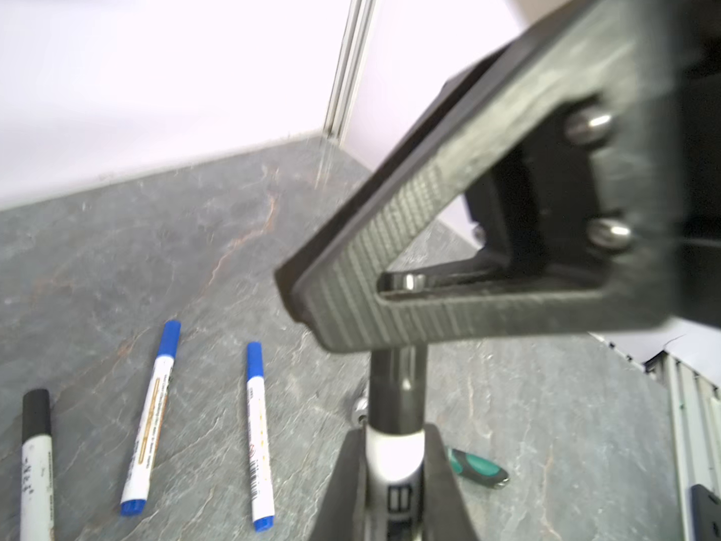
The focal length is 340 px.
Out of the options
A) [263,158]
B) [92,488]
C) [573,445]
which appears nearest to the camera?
[92,488]

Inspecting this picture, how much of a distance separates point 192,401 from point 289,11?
0.514 meters

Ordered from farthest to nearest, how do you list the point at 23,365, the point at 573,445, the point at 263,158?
the point at 263,158, the point at 573,445, the point at 23,365

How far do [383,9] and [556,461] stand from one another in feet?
2.200

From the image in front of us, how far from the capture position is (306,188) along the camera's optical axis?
53.7 centimetres

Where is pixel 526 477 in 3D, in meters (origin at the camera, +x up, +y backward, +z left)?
(-0.186, -0.329, -0.162)

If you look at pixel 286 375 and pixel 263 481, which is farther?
pixel 286 375

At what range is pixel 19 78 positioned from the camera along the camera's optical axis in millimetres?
339

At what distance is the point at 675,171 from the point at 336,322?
0.068 meters

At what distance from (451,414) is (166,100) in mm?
494

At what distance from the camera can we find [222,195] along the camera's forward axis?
47.0cm

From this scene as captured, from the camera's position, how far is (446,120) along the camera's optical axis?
62 millimetres

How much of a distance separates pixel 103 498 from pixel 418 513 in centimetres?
26.5

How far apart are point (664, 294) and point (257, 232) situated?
0.427m

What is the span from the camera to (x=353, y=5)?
583 mm

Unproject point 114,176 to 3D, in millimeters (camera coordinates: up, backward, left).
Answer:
(110, -438, 303)

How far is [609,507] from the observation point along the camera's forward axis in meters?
0.332

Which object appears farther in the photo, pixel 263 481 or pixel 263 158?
pixel 263 158

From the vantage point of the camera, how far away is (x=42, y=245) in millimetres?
348

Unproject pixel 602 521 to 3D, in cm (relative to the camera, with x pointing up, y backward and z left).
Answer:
(-22.3, -32.1, -23.1)

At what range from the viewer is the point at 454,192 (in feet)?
0.198

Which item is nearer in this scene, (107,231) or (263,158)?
(107,231)

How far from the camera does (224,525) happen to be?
24.9 cm
